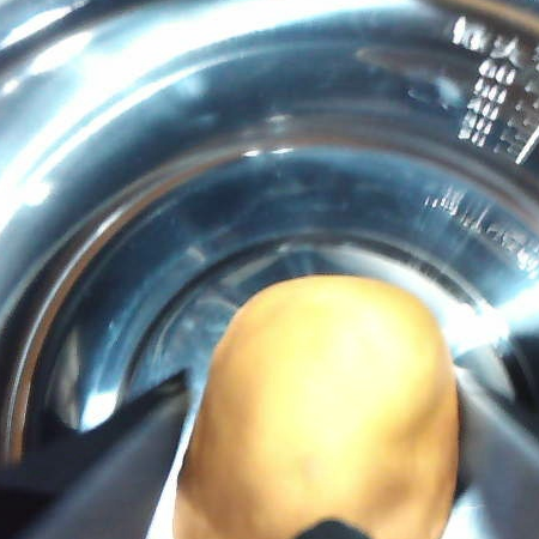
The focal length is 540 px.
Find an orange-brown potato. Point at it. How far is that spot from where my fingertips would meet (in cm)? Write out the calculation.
Where the fingertips would meet: pixel (322, 381), depth: about 13.4 cm
Orange-brown potato: pixel (321, 398), depth: about 9.0 cm
Ahead = object depth - fingertip depth = 9.0 - 13.4 = -4.4 cm
Right of the fingertips: about 0.0 cm
Down from the fingertips: about -0.6 cm
Straight-line distance = sqrt(ahead^2 + right^2 + down^2) = sqrt((-4.4)^2 + 0.0^2 + (-0.6)^2) = 4.4 cm
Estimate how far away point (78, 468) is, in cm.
8.4
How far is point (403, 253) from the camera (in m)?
0.162
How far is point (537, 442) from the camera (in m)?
0.096
